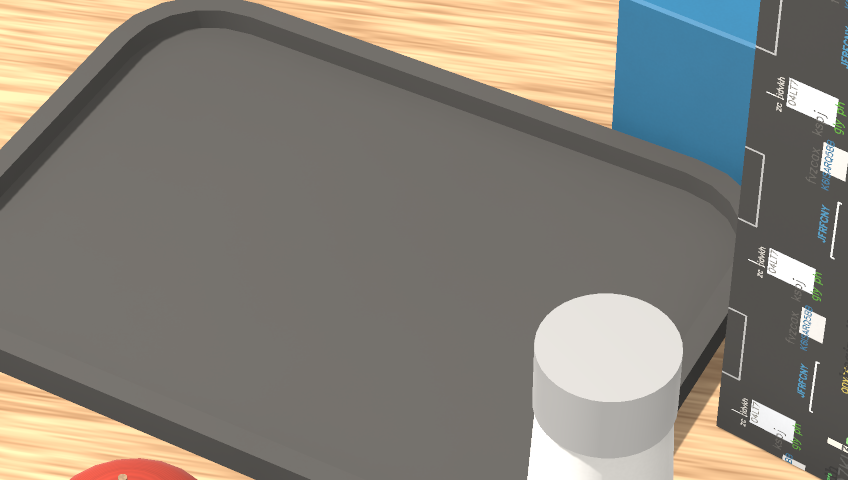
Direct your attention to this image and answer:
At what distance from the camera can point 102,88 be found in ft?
3.17

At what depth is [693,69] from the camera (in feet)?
2.98

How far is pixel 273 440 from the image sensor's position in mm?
851

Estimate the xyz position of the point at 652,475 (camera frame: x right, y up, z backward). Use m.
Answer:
(0.047, -0.048, -0.578)

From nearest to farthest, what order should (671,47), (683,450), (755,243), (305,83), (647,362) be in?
1. (647,362)
2. (755,243)
3. (683,450)
4. (671,47)
5. (305,83)

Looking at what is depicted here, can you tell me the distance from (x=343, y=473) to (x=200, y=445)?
0.05 m

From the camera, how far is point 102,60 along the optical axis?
963 mm

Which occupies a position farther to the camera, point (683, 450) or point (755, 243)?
point (683, 450)

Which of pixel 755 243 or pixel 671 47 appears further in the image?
pixel 671 47

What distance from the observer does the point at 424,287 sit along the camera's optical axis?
0.90 meters

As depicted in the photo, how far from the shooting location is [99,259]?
2.973 feet

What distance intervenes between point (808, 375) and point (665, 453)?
247mm

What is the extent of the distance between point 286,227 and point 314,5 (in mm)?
116

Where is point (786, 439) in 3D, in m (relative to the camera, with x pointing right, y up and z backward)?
(0.108, -0.060, -0.841)

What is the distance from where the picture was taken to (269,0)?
3.289 ft

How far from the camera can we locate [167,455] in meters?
0.85

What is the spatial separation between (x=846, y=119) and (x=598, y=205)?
0.19 meters

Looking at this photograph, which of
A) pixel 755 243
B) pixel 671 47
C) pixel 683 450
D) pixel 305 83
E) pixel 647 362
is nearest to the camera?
pixel 647 362

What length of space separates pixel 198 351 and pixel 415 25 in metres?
0.17

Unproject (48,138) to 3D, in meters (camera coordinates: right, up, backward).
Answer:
(-0.126, 0.034, -0.943)

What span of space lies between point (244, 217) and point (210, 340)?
2.19 inches

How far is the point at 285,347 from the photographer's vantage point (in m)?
0.88
